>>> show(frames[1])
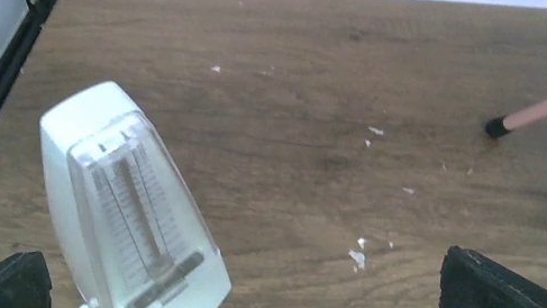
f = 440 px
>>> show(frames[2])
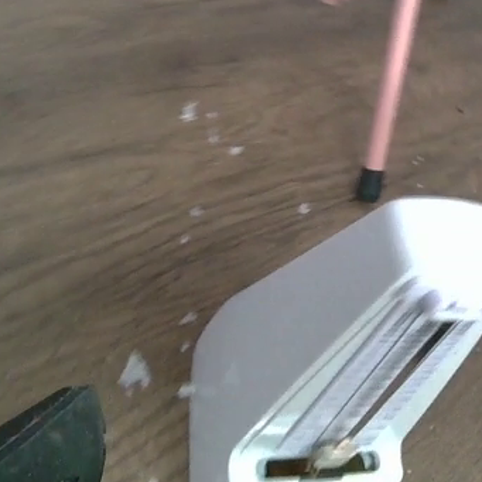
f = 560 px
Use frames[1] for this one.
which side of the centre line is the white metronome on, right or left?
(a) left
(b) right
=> a
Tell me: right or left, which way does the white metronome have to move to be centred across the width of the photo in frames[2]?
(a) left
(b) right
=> a
